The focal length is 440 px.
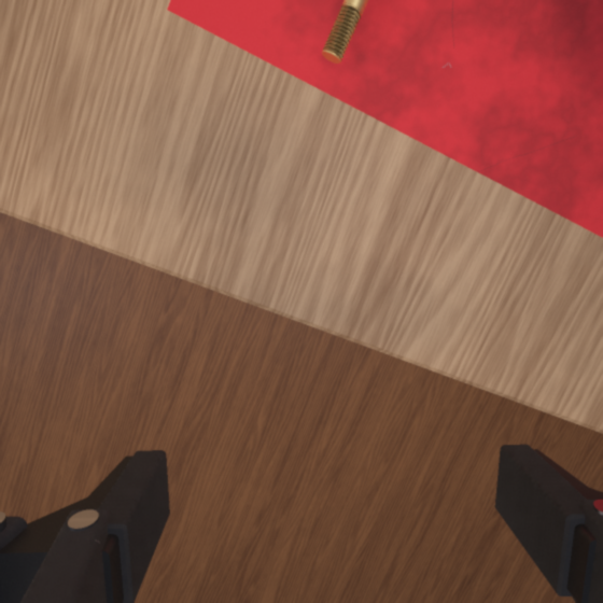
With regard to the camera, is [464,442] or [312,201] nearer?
[312,201]

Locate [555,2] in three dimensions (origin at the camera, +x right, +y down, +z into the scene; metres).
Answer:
(0.094, -0.111, 0.162)

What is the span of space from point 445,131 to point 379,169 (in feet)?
0.095

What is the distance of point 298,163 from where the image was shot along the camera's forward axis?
0.559 ft

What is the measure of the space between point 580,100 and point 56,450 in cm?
110.7

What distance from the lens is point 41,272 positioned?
0.892 m

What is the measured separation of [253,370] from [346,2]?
84.1 centimetres

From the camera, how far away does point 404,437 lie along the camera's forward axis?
3.222ft

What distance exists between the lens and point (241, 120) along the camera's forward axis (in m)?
0.167

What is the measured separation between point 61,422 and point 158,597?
487 millimetres

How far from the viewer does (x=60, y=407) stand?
948 millimetres

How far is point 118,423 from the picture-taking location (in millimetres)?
958

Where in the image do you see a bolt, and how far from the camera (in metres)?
[344, 29], 0.152 metres

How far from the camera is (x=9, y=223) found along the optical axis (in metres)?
0.872

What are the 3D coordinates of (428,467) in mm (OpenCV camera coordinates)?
(289, 381, 998)

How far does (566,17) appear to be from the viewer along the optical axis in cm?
16.3

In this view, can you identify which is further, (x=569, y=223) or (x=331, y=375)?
(x=331, y=375)

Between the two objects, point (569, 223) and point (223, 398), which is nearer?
point (569, 223)
